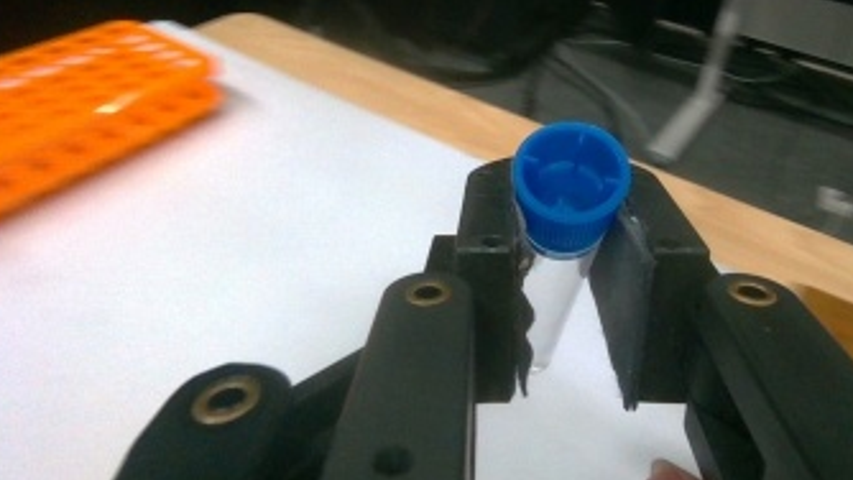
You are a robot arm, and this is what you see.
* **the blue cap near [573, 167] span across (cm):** 1.7
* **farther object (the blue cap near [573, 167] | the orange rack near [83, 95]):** orange rack
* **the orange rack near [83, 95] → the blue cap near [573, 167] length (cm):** 42.4
